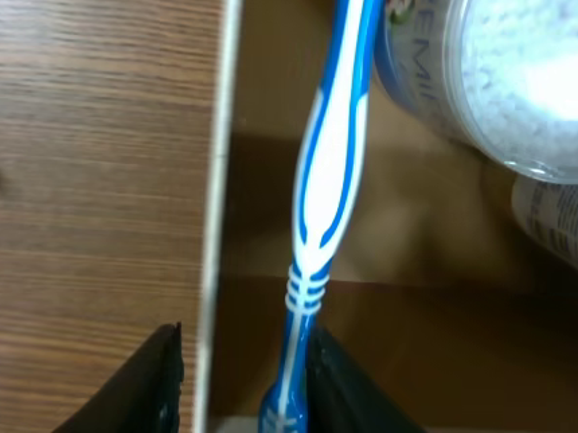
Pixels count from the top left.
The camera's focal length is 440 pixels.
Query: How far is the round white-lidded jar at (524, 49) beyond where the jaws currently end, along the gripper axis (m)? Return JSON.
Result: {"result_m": 0.041}
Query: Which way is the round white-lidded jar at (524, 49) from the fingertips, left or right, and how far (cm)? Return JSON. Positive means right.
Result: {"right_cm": 6.9}
